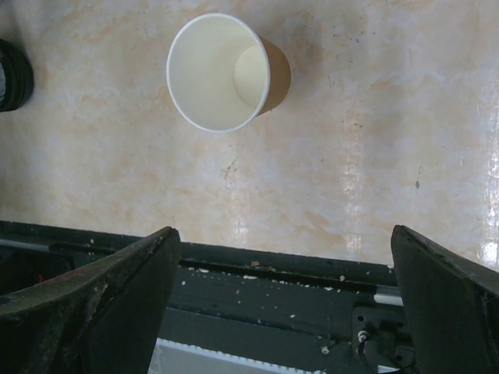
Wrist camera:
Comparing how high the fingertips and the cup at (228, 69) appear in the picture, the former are lower.
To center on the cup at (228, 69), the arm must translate left.
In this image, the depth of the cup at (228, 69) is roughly 35.7 cm.
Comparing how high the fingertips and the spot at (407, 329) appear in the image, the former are higher.
